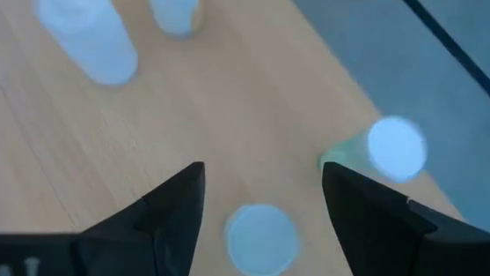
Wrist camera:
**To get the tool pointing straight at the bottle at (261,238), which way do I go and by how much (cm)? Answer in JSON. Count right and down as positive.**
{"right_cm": -0.1, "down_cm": 2.1}

